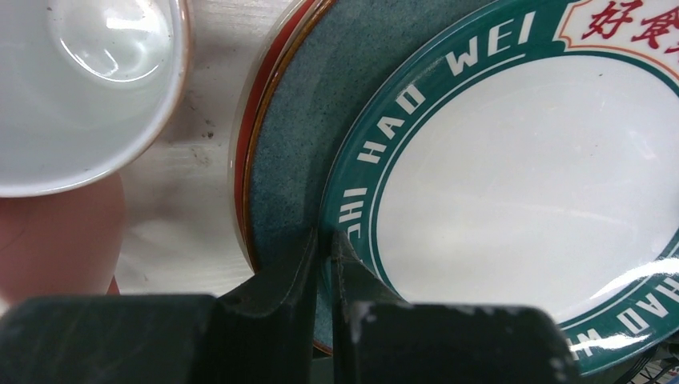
At what distance from the camera does the surface at (35, 237) appear (mm)? Roughly is fine. Number only.
Answer: 79
For this image, is the surface at (315, 278) less than 200 millimeters away from the camera?
Answer: yep
Does the mug seen at (80, 88) fall at a range of less than 80 millimeters from the camera?
Answer: nope
Tell me how far it is between the mug seen at (80, 88) and the surface at (333, 231). Answer in mm. Roughly is fine. Number only.
Answer: 119
depth from camera for the surface at (89, 94)
Answer in mm. Roughly is fine. Number only.
Answer: 141
Less than 100 millimeters from the camera: is that where the surface at (604, 229) is?
Answer: nope
If you measured straight from the surface at (475, 104) to the surface at (604, 229) with a ruler, what would you get (mm)? Roughly is fine. Number only.
Answer: 108
How far does the camera sit from the surface at (475, 104) (mm)? Roughly is fine. Number only.
Answer: 143
